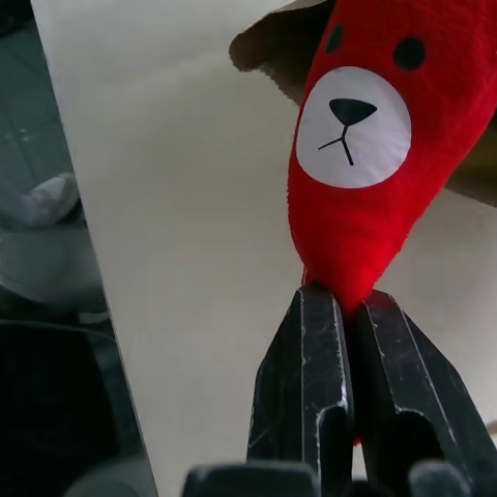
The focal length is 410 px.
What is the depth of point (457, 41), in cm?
7.9
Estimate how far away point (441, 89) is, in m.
0.081
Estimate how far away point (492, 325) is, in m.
0.182
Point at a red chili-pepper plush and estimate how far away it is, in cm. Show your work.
Location: (395, 154)
Edge pixels: (306, 95), (458, 163)
Size in the image = sqrt((458 - 306)**2 + (163 - 95)**2) = 167 px
Actual size ~ 3.6 cm
Distance = focal length * actual size / size in the image = 410 * 3.6 / 167 = 8.8 cm
